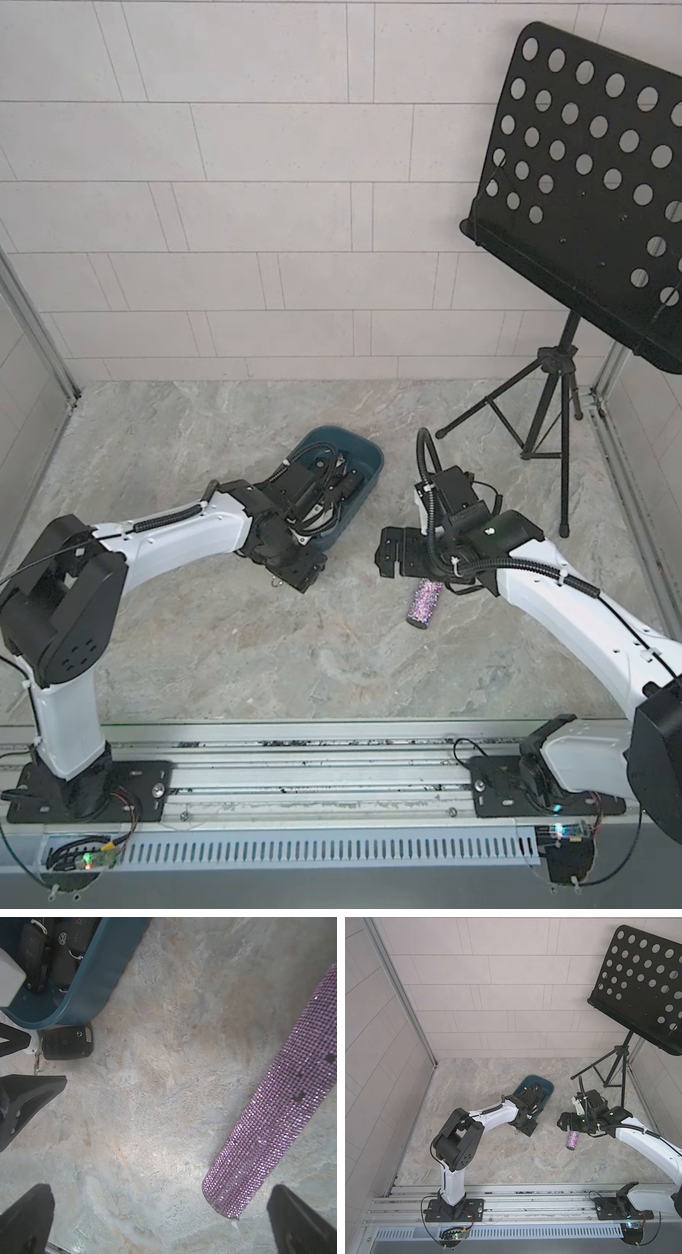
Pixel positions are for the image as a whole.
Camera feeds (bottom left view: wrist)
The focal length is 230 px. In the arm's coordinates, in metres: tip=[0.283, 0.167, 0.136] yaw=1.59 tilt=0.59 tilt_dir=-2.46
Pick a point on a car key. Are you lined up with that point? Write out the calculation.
Car key: pixel (67, 1044)
Going straight down, the gripper lands at: (211, 1120)
Offset right in the image ≈ -0.157 m
Offset up in the image ≈ 0.067 m
Image right, in the arm's axes = (cos(yaw), sin(yaw)) = (cos(1.59), sin(1.59)) = (-0.019, 1.000)
Image up, in the arm's axes = (-sin(yaw), cos(yaw)) = (-1.000, -0.019)
Move = offset right × image right + offset up × image up = -0.157 × (-0.019, 1.000) + 0.067 × (-1.000, -0.019) = (-0.064, -0.158) m
New position = tip + move = (0.283, 0.167) + (-0.064, -0.158) = (0.219, 0.009) m
Length of the move = √((-0.064)² + (-0.158)²) = 0.170 m
Lined up (within 0.02 m)? 0.170 ≥ 0.02, so no
